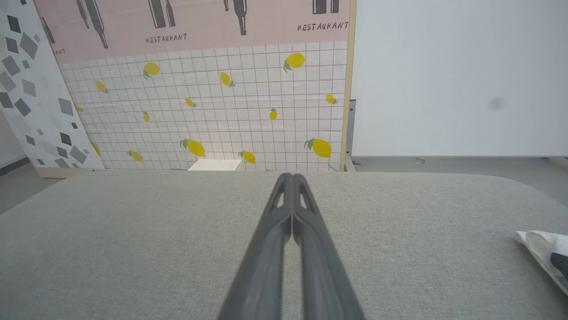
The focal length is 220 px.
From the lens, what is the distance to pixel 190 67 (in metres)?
0.872

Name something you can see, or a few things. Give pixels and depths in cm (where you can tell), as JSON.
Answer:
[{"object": "garment", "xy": [546, 251]}, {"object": "grey table", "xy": [133, 240], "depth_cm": 29.7}]

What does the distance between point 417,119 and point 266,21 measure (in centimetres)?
79.0

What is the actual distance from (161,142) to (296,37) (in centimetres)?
78.5

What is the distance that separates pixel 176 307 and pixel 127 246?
13.0cm

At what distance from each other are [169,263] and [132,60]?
96.0 centimetres

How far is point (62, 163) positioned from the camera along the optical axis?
1.211 m

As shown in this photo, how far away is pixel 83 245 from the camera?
0.295 metres

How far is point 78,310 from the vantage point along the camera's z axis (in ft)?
0.706

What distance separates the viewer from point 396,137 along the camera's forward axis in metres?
1.057

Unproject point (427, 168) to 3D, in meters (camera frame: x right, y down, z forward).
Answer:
(0.740, 0.047, 1.100)

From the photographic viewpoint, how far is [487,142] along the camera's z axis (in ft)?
3.300

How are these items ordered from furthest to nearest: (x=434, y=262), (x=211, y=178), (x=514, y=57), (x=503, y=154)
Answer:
(x=503, y=154) > (x=514, y=57) > (x=211, y=178) > (x=434, y=262)

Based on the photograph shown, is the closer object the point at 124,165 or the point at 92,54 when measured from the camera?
the point at 92,54

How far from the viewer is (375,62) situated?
0.925 metres

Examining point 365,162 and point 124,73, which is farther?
point 365,162

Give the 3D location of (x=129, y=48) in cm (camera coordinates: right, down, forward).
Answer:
(-62.8, -45.4, 86.8)

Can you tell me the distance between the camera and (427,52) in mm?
880
